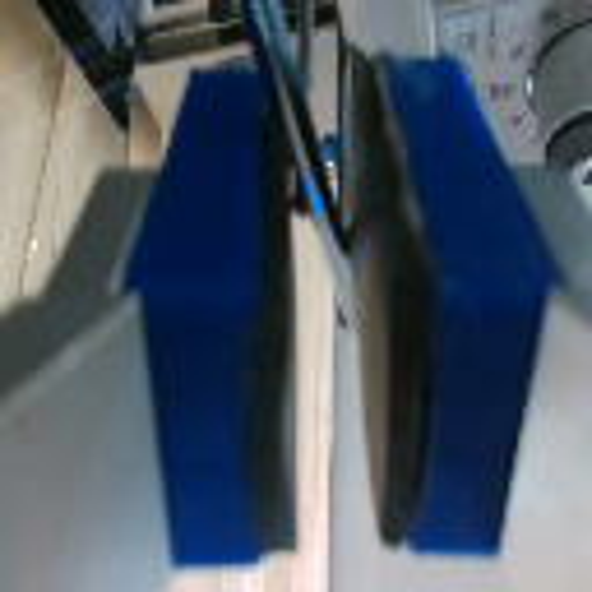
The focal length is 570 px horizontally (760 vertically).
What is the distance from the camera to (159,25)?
0.211m

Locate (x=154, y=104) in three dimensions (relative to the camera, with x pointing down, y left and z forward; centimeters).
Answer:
(-5.7, 5.6, 22.8)

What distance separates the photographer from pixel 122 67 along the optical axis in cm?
21.0

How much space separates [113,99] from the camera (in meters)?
0.212

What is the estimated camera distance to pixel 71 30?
0.190 meters

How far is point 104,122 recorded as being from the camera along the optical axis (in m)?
0.230

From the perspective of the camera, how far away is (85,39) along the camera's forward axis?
7.71 inches

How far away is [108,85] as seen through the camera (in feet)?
0.687

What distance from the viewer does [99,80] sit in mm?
208

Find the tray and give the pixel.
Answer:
(302, 164)
